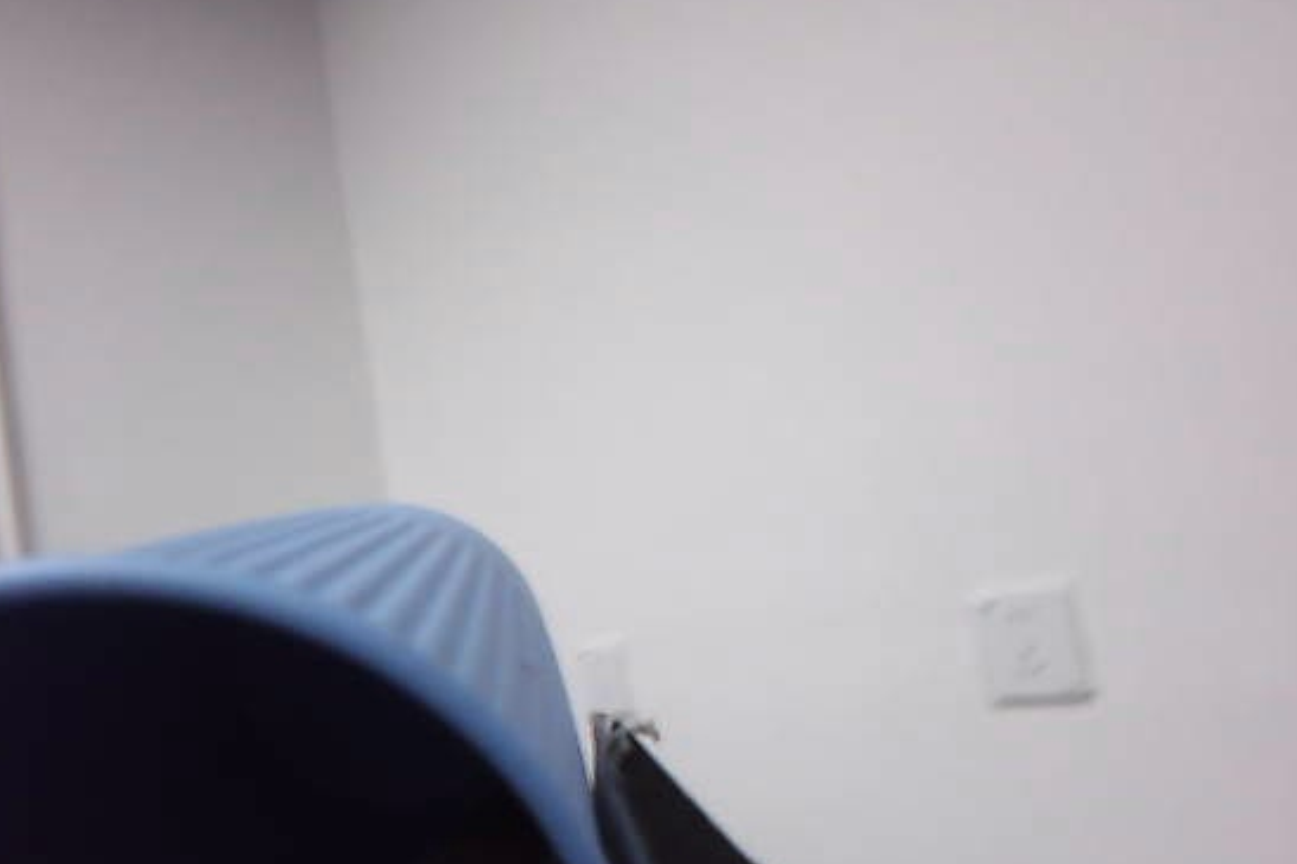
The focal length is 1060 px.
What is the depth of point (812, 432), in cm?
101.0
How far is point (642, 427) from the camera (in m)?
1.138
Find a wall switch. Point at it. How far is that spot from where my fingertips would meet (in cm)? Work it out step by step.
Where the fingertips would meet: pixel (605, 804), depth: about 12.3 cm
Wall switch: pixel (1028, 623), depth: about 88.7 cm
Ahead = object depth - fingertip depth = 88.7 - 12.3 = 76.4 cm
Right of the fingertips: about 35.6 cm
Down from the fingertips: about 3.3 cm
Distance = sqrt(ahead^2 + right^2 + down^2) = sqrt(76.4^2 + 35.6^2 + 3.3^2) = 84.4 cm
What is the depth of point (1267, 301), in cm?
75.3
